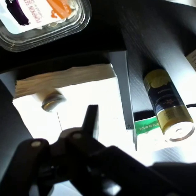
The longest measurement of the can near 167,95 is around 14.6 cm.
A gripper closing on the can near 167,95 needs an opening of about 5.2 cm.
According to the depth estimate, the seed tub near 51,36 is 31.8 cm from the camera.
